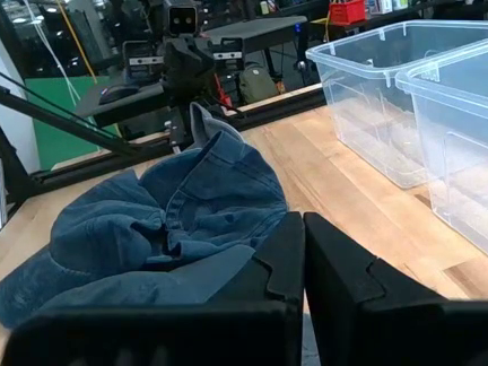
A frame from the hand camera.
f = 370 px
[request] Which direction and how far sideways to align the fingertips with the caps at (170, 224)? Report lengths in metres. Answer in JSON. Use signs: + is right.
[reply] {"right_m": -0.123}
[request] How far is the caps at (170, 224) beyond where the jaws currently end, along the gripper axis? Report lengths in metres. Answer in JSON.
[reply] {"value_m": 0.268}
